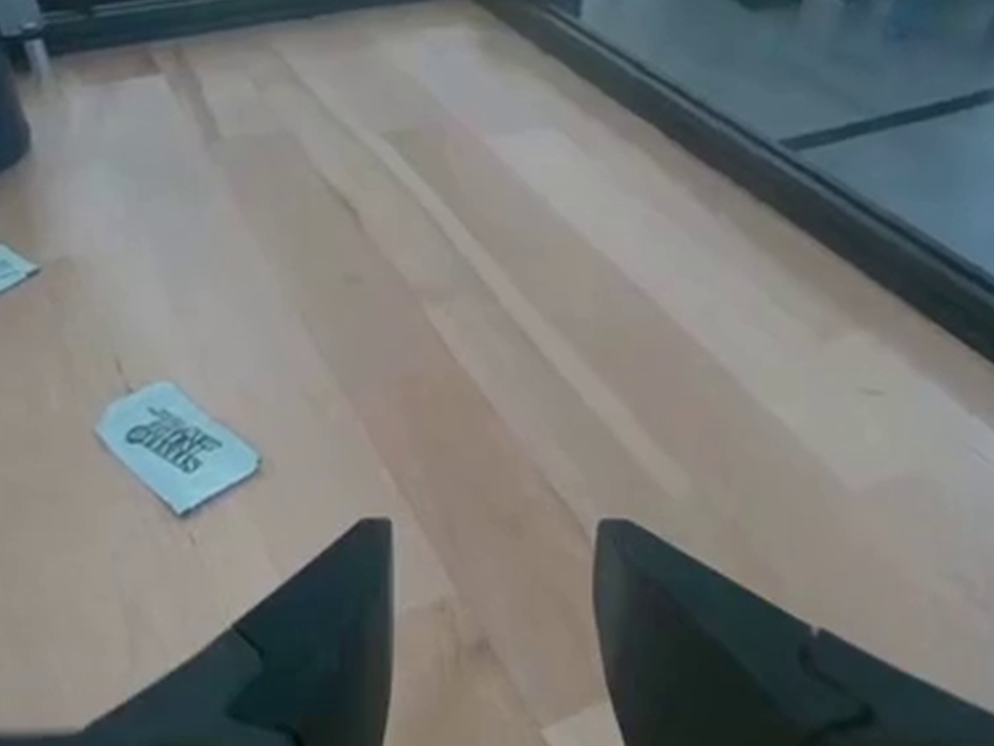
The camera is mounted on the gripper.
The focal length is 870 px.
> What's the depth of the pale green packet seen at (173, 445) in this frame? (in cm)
Approx. 30.6 centimeters.
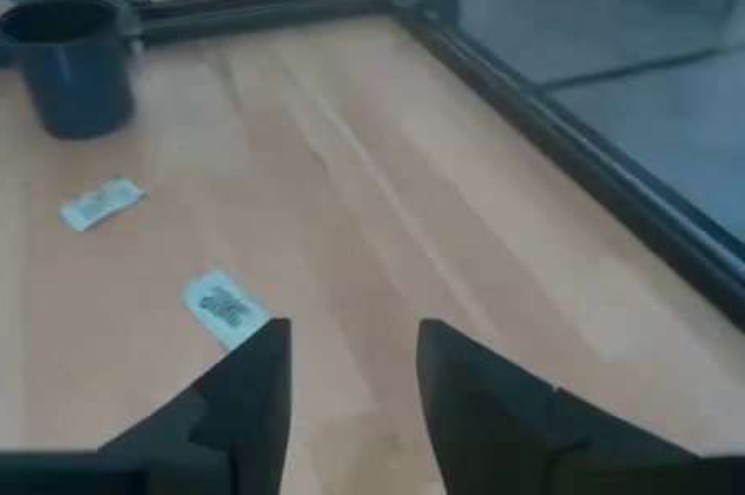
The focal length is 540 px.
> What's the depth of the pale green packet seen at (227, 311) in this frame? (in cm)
Approx. 35.0 centimeters.
